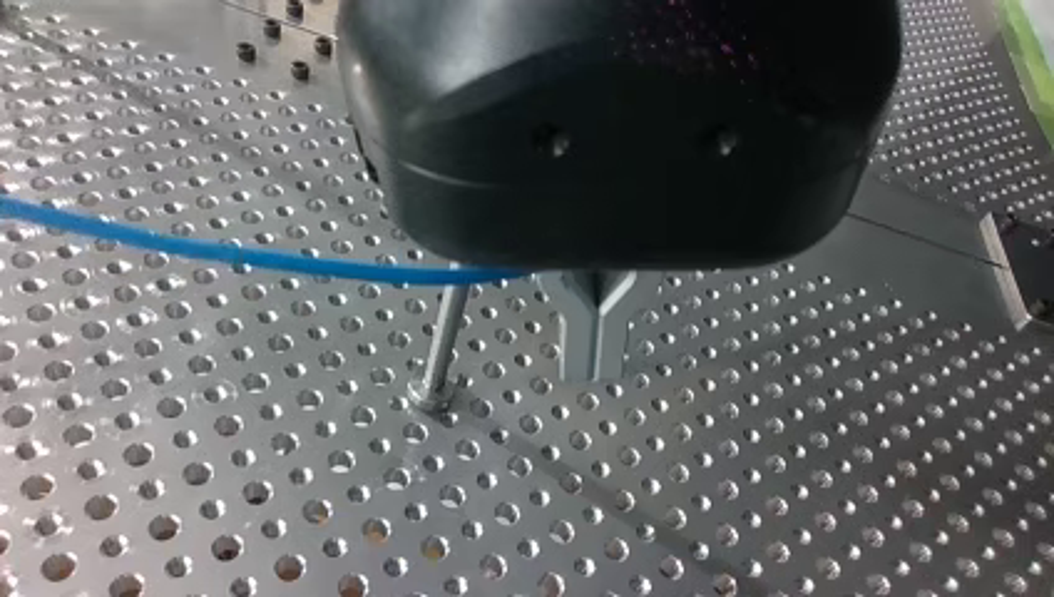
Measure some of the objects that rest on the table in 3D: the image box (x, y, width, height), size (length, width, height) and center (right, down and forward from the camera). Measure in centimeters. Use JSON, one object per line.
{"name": "silver metal bolt", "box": [408, 286, 62, 127], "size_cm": [1.6, 0.9, 5.9], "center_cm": [-3.0, 1.9, 26.3]}

